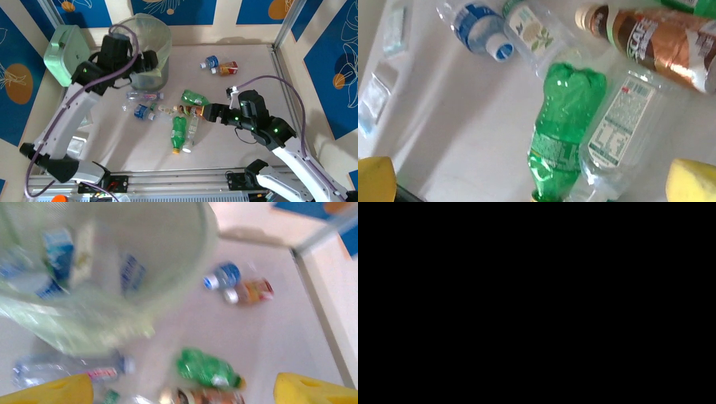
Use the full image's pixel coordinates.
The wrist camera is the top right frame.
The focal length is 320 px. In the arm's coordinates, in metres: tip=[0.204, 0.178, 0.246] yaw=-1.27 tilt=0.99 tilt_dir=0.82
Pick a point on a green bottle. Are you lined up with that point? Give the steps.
Green bottle: at (565, 125)
Where the gripper would land if lowered vertically: (691, 174)
Offset right in the picture ~ -0.092 m
Offset up in the picture ~ 0.043 m
Picture right, in the arm's axes = (cos(yaw), sin(yaw)) = (cos(-1.27), sin(-1.27)) = (0.296, -0.955)
Picture up, in the arm's axes = (-sin(yaw), cos(yaw)) = (0.955, 0.296)
Move = offset right * picture right + offset up * picture up = -0.092 * (0.296, -0.955) + 0.043 * (0.955, 0.296) = (0.014, 0.101) m
New position = tip + move = (0.204, 0.178) + (0.014, 0.101) = (0.218, 0.279) m
Distance to move = sqrt(0.014**2 + 0.101**2) = 0.102 m
Lined up (within 0.02 m)? 0.102 >= 0.02, so no
